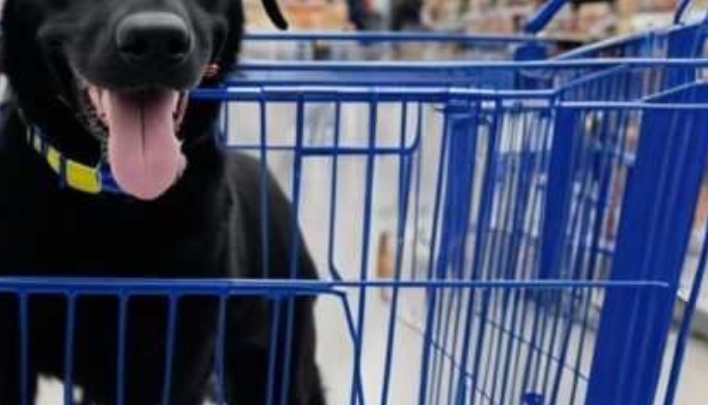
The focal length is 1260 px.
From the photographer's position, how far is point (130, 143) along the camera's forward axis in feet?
3.87

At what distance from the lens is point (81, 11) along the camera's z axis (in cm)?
130

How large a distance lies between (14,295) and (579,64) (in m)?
0.69

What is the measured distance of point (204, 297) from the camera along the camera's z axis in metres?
1.37

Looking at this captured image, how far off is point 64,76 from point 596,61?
587 mm

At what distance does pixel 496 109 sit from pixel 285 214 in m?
0.79

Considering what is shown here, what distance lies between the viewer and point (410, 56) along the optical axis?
310 inches

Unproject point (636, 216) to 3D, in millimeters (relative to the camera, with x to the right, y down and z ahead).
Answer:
(314, 14, 1430)

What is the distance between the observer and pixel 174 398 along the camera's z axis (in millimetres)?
1384

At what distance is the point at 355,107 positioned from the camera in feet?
9.11

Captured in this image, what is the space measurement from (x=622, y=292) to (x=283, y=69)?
562 millimetres

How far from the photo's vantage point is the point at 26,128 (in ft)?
4.56

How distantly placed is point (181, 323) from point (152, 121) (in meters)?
0.27

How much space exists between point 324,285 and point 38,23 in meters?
0.50

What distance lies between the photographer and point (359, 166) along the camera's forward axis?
254 cm

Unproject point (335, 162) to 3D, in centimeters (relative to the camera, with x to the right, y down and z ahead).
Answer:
(-2, -5, 142)

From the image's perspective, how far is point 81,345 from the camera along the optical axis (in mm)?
1374

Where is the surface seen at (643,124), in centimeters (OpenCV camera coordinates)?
(31, -9, 139)
